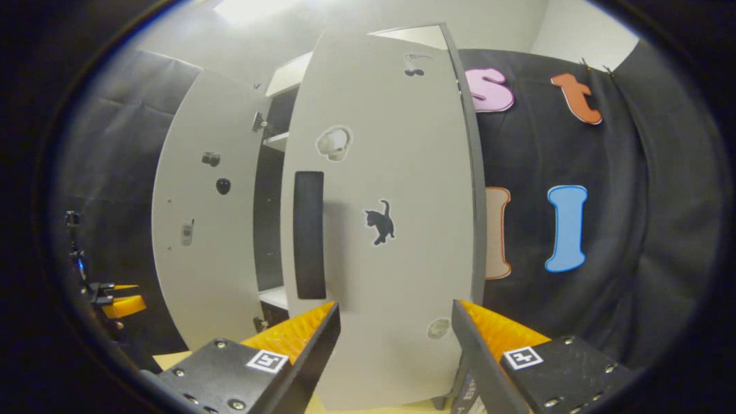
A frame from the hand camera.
- How far from the camera would you say the surface at [512, 294] is in millimetres? No need to be exact. Digits only.
= 540
- How far from the camera would you say the surface at [463, 213] is in millimetres? No need to be exact. Digits only.
= 283
- Please tell me whether the surface at [409, 78] or the surface at [467, 322] is farther from the camera.
= surface at [409, 78]
- Estimate the camera's range to the surface at [413, 297]. (Unit: millimetres) No need to be exact. Digits only.
= 267
